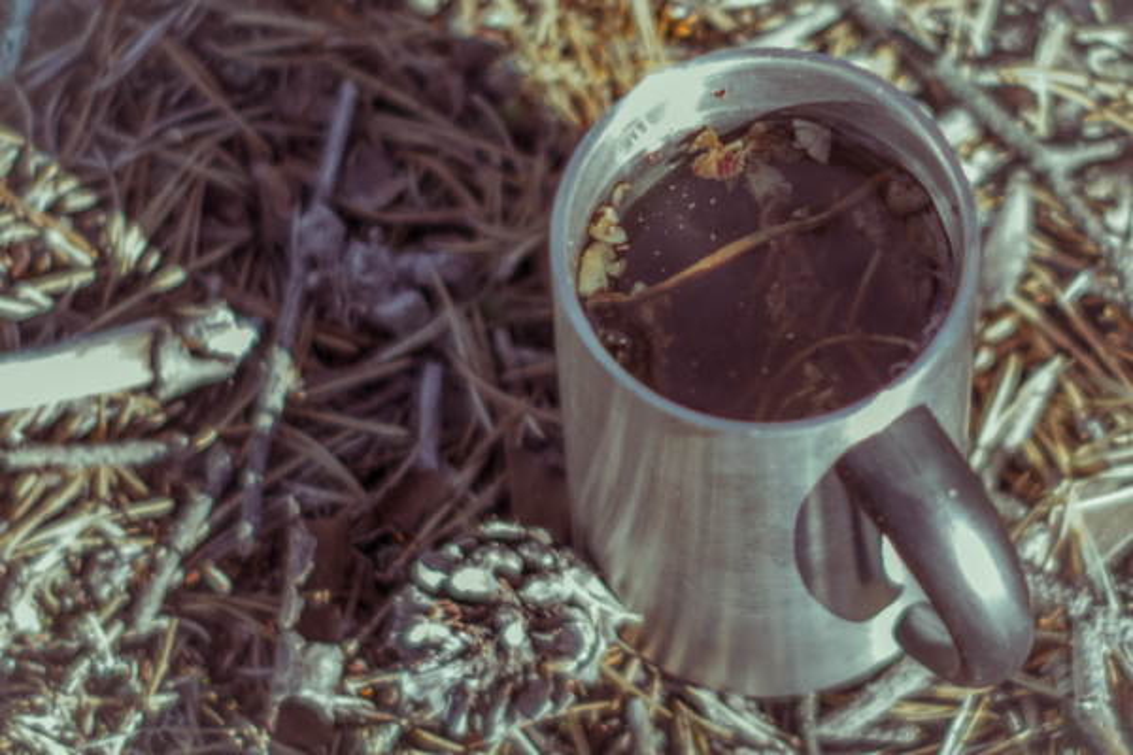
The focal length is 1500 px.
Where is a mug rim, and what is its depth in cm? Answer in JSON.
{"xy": [754, 425], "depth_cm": 26.1}
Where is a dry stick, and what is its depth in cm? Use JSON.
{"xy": [289, 327], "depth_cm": 39.4}
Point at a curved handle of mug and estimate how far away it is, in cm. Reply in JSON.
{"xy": [945, 552], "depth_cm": 26.4}
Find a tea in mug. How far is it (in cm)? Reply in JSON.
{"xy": [769, 272], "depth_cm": 30.9}
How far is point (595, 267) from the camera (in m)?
0.310
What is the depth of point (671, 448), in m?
0.270
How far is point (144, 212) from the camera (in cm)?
41.4
